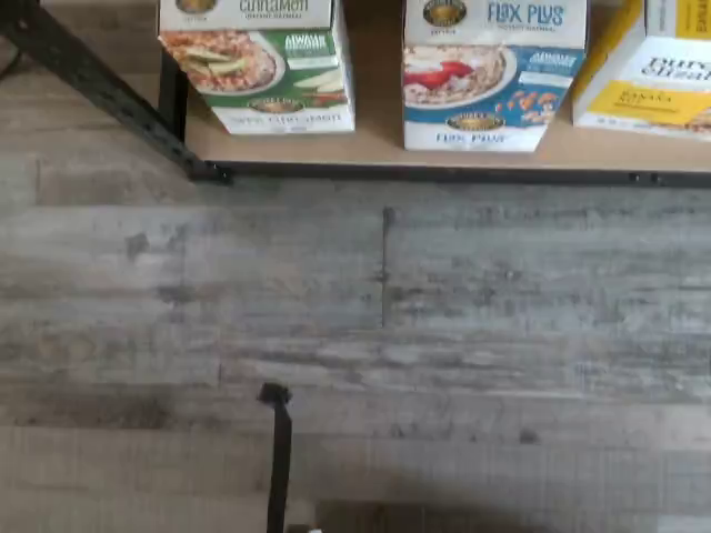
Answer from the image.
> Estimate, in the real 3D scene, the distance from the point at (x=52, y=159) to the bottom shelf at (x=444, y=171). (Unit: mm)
452 mm
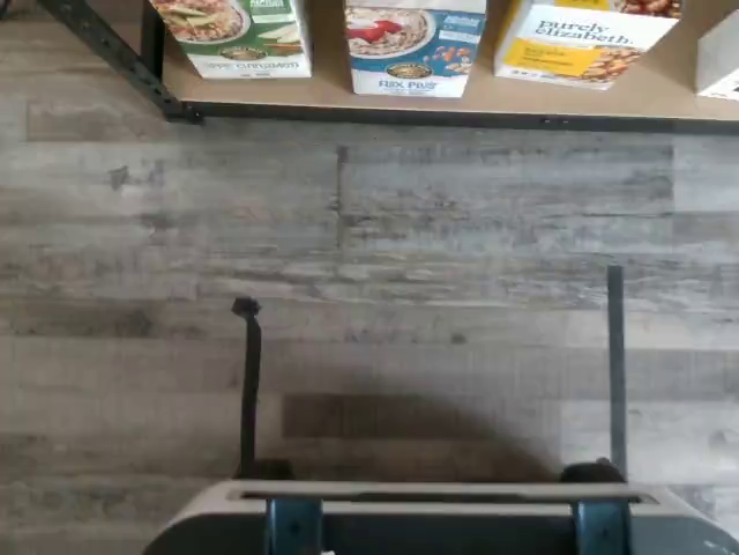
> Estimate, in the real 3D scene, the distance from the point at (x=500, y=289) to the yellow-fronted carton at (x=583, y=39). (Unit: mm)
321 mm
